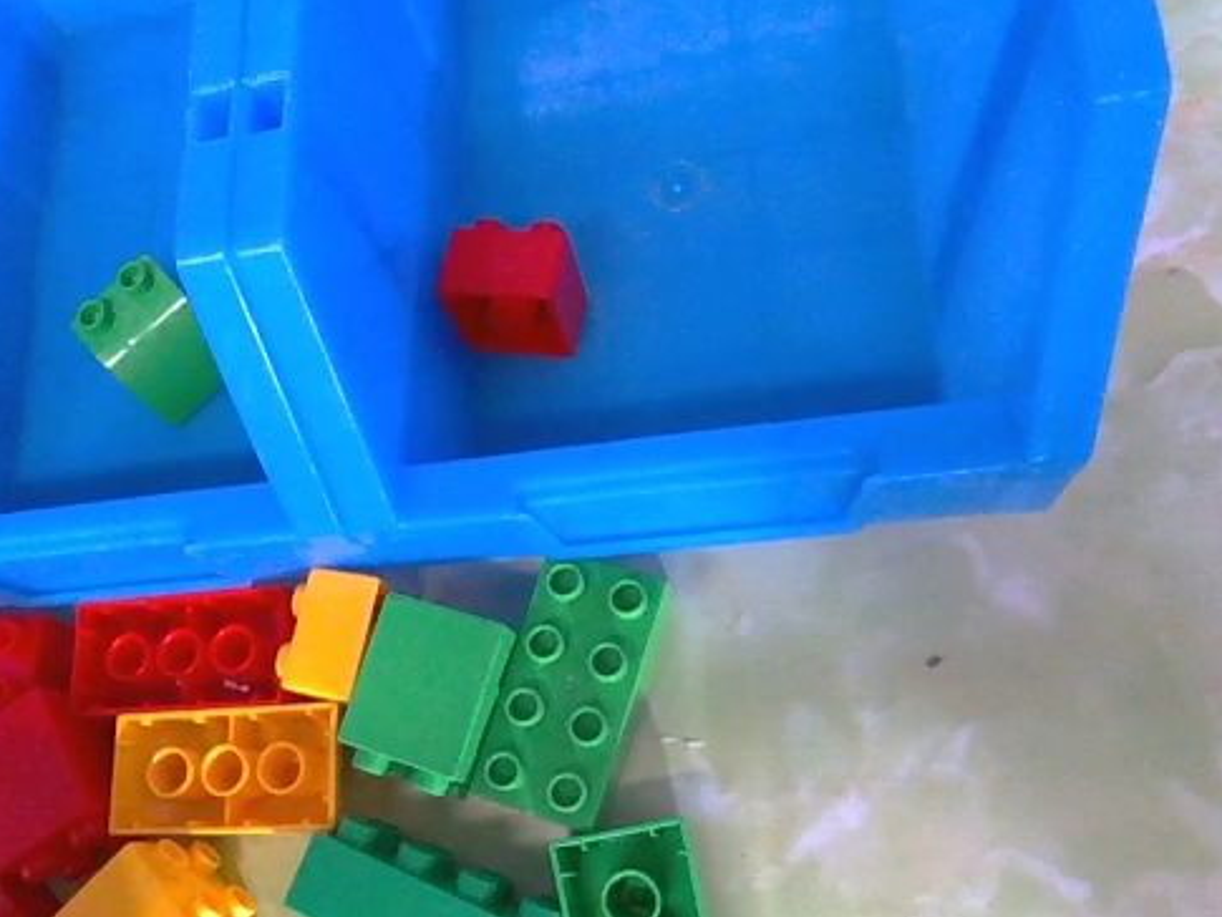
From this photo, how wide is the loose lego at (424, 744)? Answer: About 3.4 cm, judging by the image.
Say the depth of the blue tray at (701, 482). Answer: Around 20.5 cm.
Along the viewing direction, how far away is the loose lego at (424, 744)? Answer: I'd say 23.0 cm.
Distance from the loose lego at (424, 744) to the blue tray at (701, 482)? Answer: That's roughly 8.7 cm.
